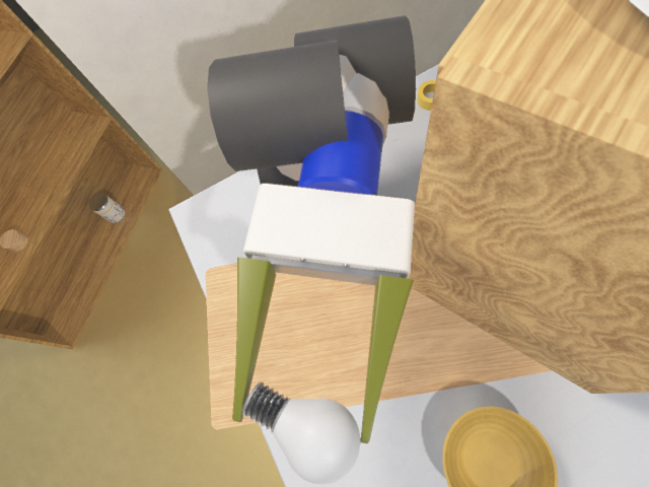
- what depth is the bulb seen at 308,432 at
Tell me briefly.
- Approximately 24.5cm.
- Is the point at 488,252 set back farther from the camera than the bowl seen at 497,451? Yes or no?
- No
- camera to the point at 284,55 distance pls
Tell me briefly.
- Estimated at 31.0cm.
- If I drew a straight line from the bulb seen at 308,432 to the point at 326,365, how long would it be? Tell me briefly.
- About 27.7cm apart.
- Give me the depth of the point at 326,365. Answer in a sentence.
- It's about 51.8cm away.
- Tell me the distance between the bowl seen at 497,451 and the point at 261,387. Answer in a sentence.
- They're about 33.6cm apart.
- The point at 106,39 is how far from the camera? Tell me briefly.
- Approximately 60.9cm.
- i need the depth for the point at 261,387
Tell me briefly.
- Looks like 27.4cm.
